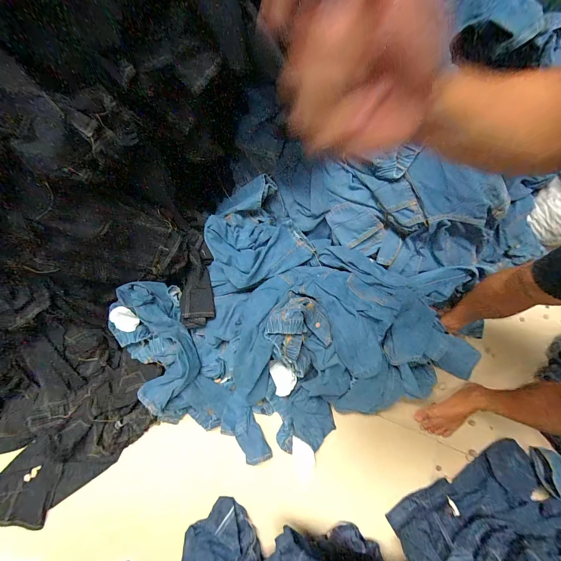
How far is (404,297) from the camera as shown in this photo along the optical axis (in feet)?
2.294

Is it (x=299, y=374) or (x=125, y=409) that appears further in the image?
(x=125, y=409)

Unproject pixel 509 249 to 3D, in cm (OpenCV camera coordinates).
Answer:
(86.9, -11.9, 102.2)

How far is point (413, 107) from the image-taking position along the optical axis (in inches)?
6.92

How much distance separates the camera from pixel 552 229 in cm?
101.3

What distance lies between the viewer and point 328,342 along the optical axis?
70.5 cm

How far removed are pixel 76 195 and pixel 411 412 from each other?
1.137m

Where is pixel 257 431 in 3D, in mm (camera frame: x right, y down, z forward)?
(-72, 469, 837)

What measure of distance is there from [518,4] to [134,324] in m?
1.253

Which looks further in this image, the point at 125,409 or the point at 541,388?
the point at 125,409

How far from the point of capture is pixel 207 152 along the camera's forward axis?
0.657 m

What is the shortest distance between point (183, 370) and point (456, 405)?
33.65 inches

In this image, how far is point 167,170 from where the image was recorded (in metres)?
0.664

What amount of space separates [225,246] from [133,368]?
0.502 meters

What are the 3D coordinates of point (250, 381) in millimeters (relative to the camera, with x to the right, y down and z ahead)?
(-82, 278, 742)

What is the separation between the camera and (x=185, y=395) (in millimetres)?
801

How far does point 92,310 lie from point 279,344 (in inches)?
23.48

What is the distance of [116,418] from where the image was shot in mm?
818

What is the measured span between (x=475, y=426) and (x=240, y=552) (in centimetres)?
80.3

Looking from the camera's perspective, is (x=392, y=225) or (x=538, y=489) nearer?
(x=392, y=225)

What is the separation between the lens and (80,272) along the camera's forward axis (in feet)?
2.444
